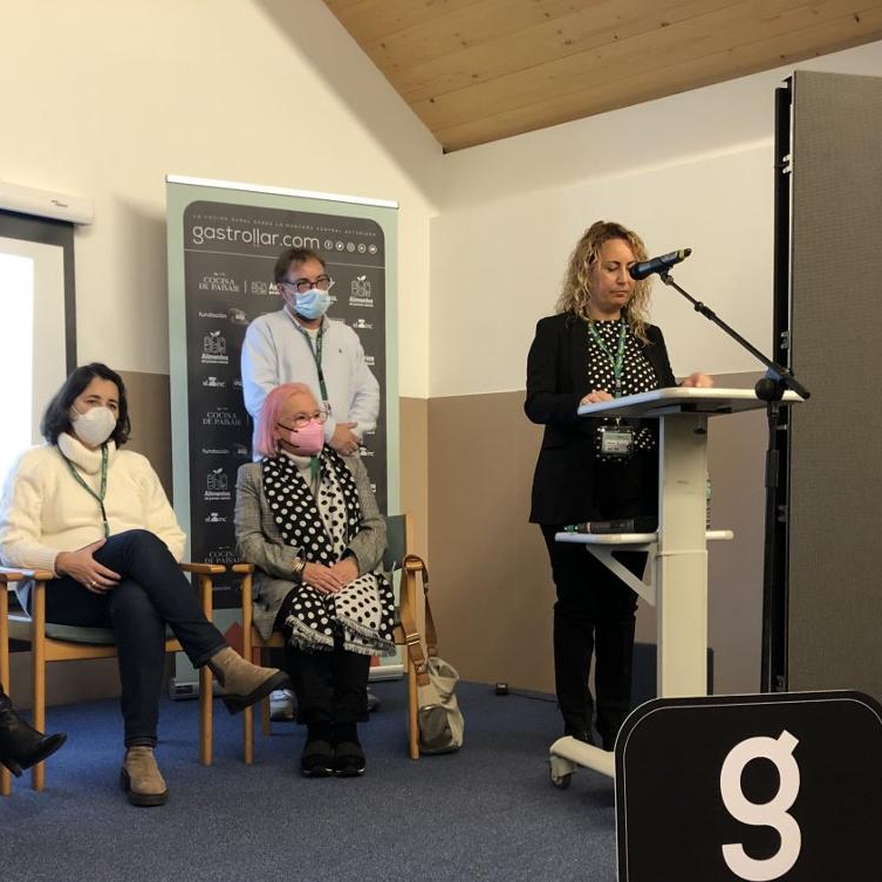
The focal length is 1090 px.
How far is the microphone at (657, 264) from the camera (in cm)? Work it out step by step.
Opposite edges: (630, 274), (691, 254)
True size parallel to the image plane ≈ 12.4 cm
Apparent size = sqrt((691 - 630)^2 + (274 - 254)^2) = 64 px
Depth = focal length * true size / apparent size = 1090 * 12.4 / 64 = 211.2 cm
